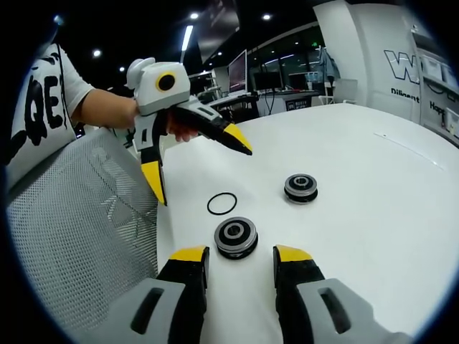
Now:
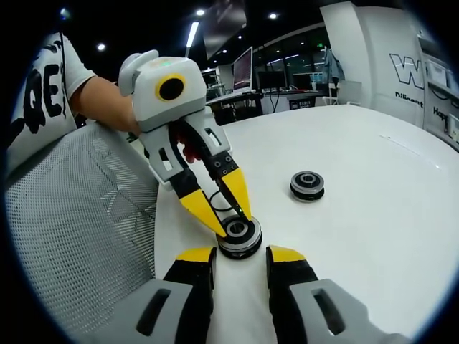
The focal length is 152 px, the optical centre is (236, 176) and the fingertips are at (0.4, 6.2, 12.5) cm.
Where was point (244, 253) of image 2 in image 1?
[241, 254]
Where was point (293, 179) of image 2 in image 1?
[287, 182]
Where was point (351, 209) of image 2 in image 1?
[345, 209]
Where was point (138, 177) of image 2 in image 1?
[136, 182]
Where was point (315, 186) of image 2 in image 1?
[308, 188]
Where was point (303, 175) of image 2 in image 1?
[297, 178]
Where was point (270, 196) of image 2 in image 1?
[265, 200]
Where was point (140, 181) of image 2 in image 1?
[138, 186]
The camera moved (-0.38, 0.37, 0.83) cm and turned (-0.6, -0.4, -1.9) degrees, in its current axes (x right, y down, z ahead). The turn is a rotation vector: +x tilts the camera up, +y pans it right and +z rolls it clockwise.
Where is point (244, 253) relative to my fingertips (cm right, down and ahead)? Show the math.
In image 1: (241, 254)
Lens distortion: small
Corrected for the turn = (241, 254) rotated by (0.6, 0.4, 1.9) degrees = (239, 252)
Shift in x = 239 − 244 = -5 px, too small to triangulate
Depth ≈ 11.7 cm
Right of the camera ≈ 0.6 cm
Down from the camera ≈ 6.6 cm
Offset = (right, down, depth) − fingertips = (0.6, 6.6, 11.7) − (0.4, 6.2, 12.5) = (0.2, 0.4, -0.8) cm
Is that point where the fingertips would close? yes
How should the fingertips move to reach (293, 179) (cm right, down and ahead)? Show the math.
In image 1: (287, 182)
Lens distortion: small
Corrected for the turn = (287, 182) rotated by (0.6, 0.4, 1.9) degrees = (288, 182)
Shift in x = 288 − 293 = -5 px, too small to triangulate
Depth ≈ 17.6 cm
Right of the camera ≈ 7.0 cm
Down from the camera ≈ 0.4 cm
Offset = (right, down, depth) − fingertips = (7.0, 0.4, 17.6) − (0.4, 6.2, 12.5) = (6.6, -5.8, 5.1) cm
Is that point where the fingertips would close? no
